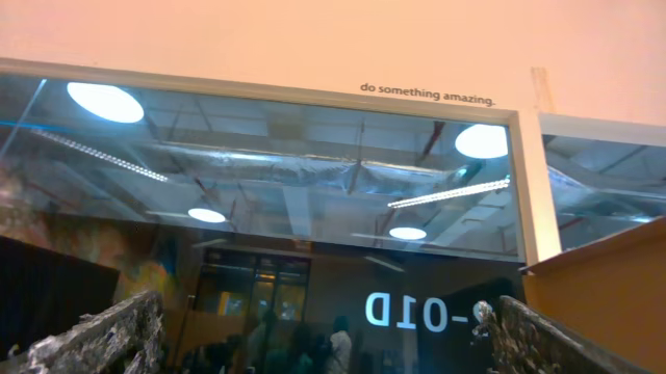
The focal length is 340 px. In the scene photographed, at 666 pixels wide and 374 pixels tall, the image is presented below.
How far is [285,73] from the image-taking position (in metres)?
1.020

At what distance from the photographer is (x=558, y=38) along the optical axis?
123.6 cm

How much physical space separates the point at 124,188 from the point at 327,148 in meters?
0.782

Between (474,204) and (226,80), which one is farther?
(474,204)

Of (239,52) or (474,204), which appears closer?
(239,52)

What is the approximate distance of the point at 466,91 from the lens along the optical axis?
3.697 feet

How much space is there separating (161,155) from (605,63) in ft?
5.465

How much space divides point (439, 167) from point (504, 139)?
24.8 cm

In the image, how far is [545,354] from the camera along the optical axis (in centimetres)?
7.2

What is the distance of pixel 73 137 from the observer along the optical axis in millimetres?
1291

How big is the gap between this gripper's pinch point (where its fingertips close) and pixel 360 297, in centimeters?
86.5

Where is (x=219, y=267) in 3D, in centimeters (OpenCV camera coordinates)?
(-31.1, 22.8, 94.5)

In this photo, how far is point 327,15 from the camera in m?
1.122

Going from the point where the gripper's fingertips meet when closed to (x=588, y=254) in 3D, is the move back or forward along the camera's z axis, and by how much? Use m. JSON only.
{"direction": "forward", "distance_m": 0.595}

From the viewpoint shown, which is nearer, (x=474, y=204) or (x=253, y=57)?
(x=253, y=57)

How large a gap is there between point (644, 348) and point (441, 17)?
44.09 inches

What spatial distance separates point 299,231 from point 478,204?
1.926ft

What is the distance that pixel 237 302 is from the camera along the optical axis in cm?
90.5

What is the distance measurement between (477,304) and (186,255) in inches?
32.13

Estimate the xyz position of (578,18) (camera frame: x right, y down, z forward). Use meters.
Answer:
(0.948, -0.644, 1.278)

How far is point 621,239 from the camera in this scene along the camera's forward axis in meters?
0.612

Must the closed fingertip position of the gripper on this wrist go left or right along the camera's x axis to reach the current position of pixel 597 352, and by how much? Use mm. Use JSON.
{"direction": "right", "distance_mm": 50}

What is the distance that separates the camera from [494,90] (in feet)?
3.730

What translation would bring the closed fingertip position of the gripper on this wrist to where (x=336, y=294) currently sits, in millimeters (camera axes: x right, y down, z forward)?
(18, 260, 822)

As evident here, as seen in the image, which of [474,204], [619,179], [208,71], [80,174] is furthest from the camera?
[619,179]

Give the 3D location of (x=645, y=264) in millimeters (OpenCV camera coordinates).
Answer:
(536, 133, 568)

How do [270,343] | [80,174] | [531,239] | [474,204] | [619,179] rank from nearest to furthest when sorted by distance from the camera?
[270,343], [531,239], [474,204], [80,174], [619,179]
